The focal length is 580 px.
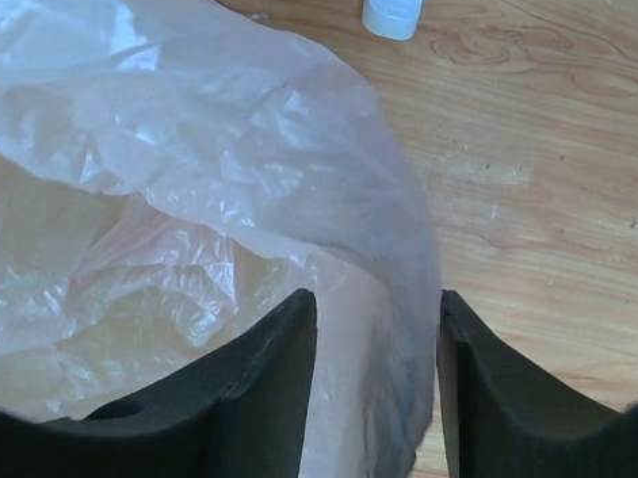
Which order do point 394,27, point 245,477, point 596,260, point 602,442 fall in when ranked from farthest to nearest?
point 596,260 → point 394,27 → point 245,477 → point 602,442

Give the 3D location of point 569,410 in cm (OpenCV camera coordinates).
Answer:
(3.1, 2.2, 7.0)

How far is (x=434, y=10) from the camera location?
32.3cm

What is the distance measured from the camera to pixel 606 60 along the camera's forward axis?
0.321m

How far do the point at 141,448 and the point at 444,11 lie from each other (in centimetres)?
31.9

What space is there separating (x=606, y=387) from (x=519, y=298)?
9.7 cm

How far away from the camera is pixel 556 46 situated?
322mm

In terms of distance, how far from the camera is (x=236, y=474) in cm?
7.8

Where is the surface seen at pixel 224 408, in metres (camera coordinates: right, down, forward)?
(-0.012, 0.021, 0.077)

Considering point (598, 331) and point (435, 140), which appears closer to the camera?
point (435, 140)

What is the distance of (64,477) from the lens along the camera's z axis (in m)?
0.046

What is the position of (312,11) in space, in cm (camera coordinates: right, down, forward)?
(-0.3, -12.9, 32.9)

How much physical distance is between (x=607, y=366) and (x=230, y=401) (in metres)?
0.377

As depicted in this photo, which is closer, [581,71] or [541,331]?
[581,71]

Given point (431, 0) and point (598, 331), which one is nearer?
point (431, 0)

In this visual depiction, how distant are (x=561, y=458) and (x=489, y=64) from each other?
32.1cm

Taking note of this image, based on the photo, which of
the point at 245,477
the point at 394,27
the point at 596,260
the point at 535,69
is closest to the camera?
the point at 245,477

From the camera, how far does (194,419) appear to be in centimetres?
6.9

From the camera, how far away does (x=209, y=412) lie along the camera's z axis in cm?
7.4

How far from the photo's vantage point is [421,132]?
34.5cm

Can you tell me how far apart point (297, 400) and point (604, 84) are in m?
0.298

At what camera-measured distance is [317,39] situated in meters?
0.334

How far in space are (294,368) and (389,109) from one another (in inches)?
9.98
